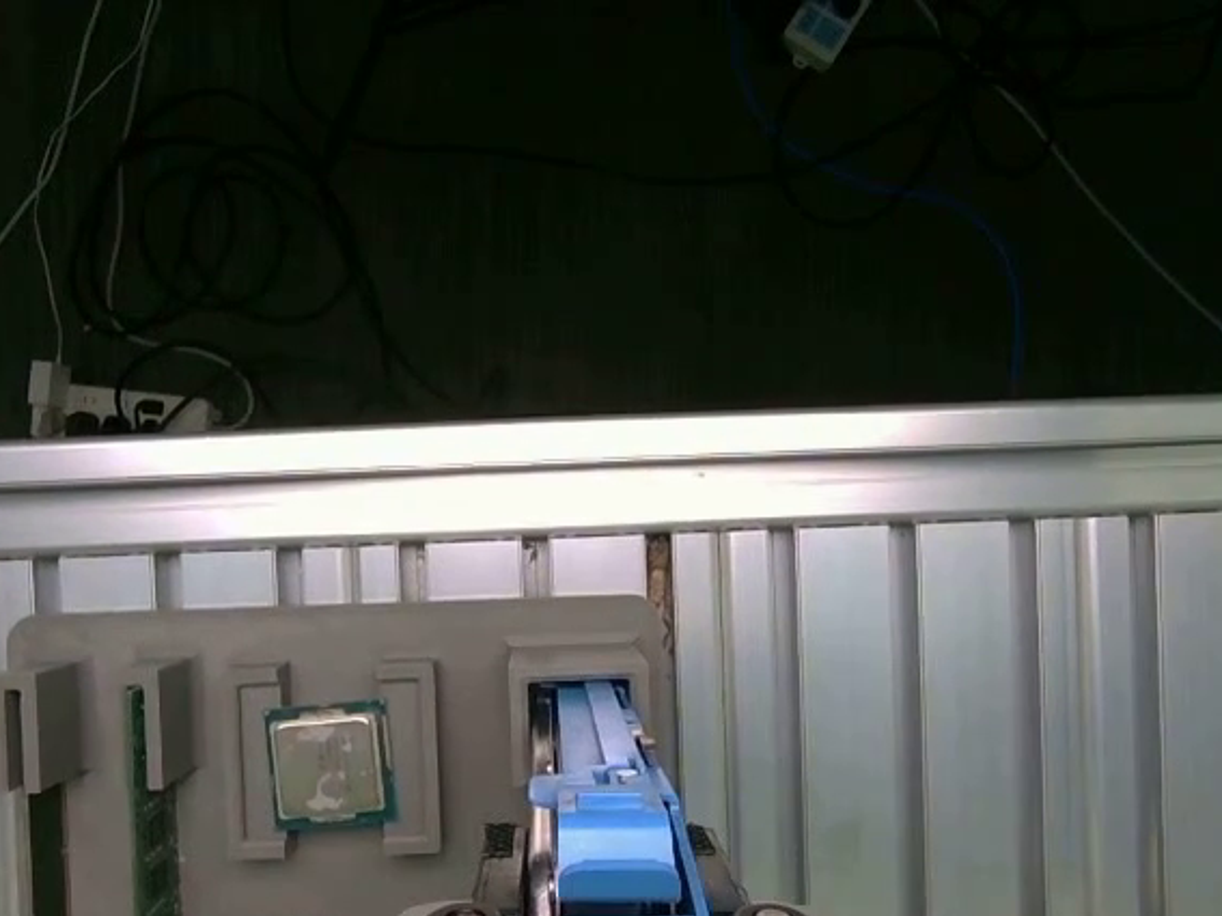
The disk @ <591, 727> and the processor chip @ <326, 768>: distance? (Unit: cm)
About 10.1 centimetres
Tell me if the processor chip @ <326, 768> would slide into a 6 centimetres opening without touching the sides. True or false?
True
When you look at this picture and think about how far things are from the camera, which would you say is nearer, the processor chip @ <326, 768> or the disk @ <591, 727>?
The disk
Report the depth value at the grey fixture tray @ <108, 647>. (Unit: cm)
About 26.7 centimetres
